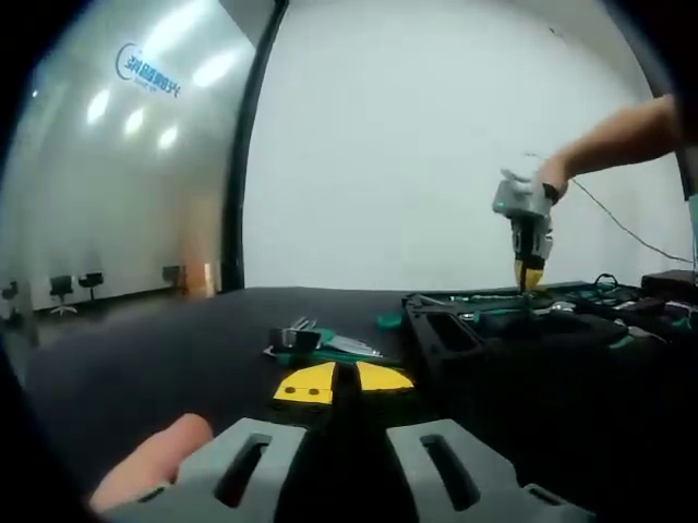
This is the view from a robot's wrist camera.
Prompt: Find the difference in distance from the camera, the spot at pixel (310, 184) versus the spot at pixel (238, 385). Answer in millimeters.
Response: 495

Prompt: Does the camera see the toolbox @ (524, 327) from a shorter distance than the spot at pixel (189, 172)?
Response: yes

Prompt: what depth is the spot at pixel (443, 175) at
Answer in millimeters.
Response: 596

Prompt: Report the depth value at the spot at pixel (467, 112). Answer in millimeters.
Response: 568

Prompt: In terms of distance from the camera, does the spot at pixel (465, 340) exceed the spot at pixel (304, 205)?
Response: no

